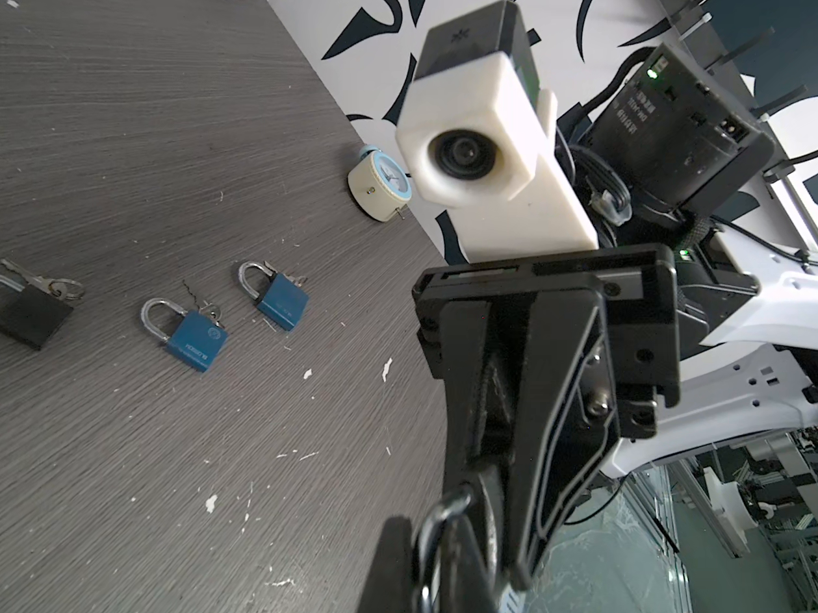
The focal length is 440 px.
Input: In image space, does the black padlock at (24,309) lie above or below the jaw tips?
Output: In the photo, the black padlock at (24,309) is above the jaw tips.
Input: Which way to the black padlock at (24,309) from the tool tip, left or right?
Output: For the black padlock at (24,309), it's left.
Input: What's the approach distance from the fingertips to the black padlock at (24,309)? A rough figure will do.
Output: About 18 centimeters.
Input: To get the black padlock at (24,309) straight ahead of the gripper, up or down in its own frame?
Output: Shift down.
